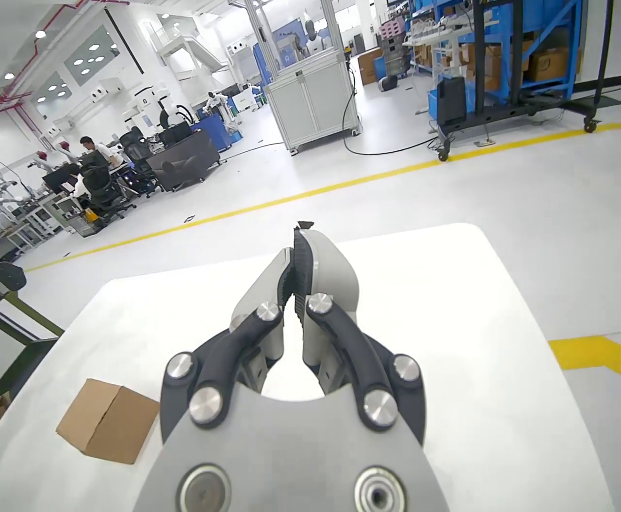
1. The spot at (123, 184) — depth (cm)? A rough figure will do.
335
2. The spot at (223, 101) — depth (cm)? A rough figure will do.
397
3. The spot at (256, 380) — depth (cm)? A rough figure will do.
8
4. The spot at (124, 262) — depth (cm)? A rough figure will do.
209
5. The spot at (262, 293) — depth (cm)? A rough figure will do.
9
